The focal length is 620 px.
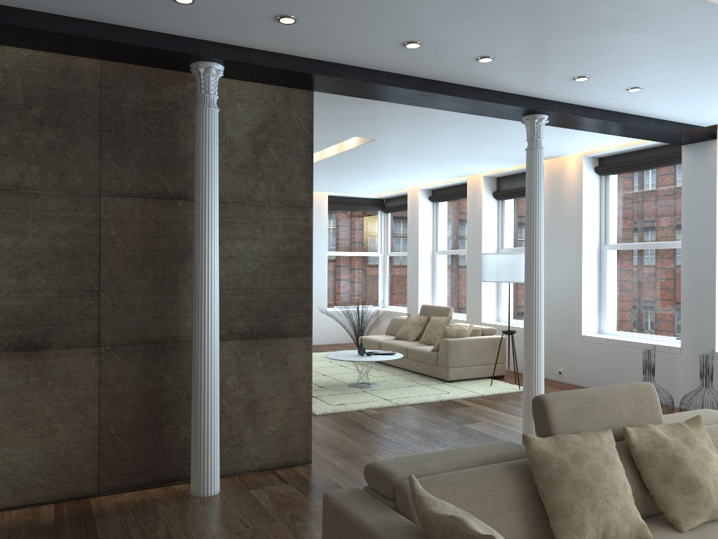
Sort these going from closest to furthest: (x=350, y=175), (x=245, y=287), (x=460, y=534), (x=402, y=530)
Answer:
1. (x=460, y=534)
2. (x=402, y=530)
3. (x=245, y=287)
4. (x=350, y=175)

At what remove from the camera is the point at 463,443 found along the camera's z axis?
5.45m

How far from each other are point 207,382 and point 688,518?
2.86 m

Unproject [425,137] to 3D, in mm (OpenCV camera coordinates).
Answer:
(745, -1479, 6995)

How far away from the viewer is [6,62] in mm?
3878

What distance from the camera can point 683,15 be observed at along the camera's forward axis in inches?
141

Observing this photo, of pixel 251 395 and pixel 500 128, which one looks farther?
pixel 500 128

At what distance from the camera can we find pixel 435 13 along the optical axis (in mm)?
3580

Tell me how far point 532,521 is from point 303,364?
8.34ft

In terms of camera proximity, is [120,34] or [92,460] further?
[92,460]

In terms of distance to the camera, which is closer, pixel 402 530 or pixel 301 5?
pixel 402 530

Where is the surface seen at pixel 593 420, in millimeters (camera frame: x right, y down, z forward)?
(1114, 718, 2954)

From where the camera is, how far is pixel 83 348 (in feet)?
13.4

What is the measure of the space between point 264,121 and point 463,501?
10.5ft

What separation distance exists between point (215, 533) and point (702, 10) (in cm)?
407

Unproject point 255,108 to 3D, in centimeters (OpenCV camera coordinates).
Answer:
(-77, -120, 462)

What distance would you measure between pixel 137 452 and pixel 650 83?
4732 mm

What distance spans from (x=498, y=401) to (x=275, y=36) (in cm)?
488

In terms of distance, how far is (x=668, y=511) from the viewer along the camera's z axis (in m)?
2.75

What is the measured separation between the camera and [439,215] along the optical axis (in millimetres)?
11563

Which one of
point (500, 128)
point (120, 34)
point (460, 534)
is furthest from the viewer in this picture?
point (500, 128)

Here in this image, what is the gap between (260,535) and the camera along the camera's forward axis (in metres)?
3.56

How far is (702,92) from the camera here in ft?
16.9
